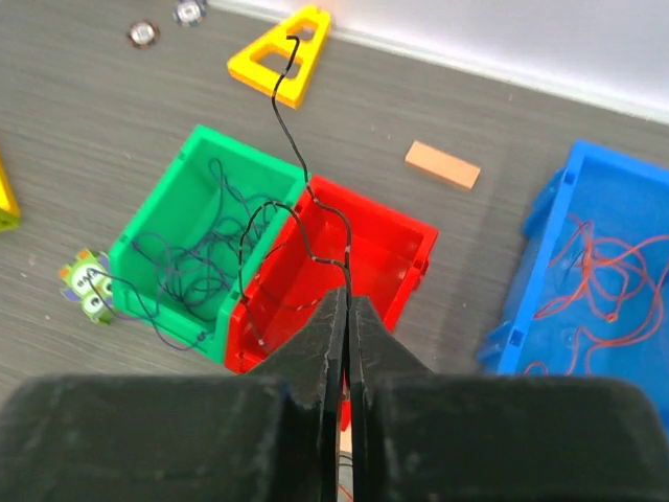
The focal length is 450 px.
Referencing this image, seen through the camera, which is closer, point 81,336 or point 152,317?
point 152,317

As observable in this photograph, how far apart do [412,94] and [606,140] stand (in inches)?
8.53

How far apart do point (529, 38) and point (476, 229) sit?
0.713 feet

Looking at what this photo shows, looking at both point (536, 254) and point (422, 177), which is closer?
point (536, 254)

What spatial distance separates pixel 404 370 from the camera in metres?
0.084

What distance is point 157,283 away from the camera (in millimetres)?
440

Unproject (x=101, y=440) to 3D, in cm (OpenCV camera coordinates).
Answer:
(-1.6, 1.3, 3.2)

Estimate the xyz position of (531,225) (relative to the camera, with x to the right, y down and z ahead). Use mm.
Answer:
(187, -24, 418)

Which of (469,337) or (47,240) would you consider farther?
(47,240)

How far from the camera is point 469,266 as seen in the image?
439mm

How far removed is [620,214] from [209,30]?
50.3cm

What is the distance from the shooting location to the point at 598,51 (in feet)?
1.492

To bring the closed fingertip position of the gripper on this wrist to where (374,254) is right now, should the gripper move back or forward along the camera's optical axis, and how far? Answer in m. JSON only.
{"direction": "forward", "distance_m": 0.297}

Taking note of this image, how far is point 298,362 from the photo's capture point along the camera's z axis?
0.286 ft

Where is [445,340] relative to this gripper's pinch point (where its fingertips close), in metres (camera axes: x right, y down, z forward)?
(0.100, 0.066, 0.269)

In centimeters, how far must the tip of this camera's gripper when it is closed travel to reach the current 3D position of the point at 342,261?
29.8

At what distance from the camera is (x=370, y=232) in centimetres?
42.3

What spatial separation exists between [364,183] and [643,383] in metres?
0.317

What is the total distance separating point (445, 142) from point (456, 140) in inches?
0.46

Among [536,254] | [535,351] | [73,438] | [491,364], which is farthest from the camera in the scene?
[535,351]

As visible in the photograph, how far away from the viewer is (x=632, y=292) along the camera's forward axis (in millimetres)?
413

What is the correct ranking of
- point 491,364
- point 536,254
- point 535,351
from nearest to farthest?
point 536,254, point 491,364, point 535,351

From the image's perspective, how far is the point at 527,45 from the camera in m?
0.481

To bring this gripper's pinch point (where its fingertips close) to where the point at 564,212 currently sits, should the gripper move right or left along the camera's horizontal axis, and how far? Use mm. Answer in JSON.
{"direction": "right", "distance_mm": 171}

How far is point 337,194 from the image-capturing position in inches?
15.22

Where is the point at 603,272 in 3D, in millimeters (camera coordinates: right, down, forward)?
(260, 21, 421)

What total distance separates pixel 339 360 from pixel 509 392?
0.061m
